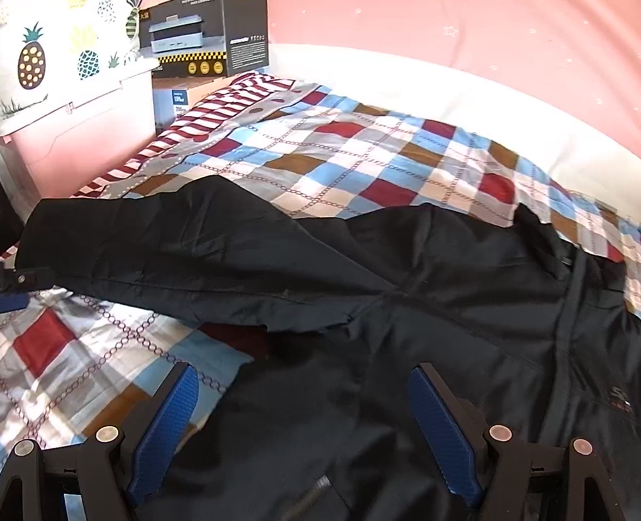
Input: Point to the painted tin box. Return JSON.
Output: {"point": null}
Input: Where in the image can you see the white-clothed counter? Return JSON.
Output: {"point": null}
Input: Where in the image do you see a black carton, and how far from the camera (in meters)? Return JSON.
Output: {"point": [209, 34], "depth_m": 0.634}
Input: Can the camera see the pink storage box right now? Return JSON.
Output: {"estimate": true}
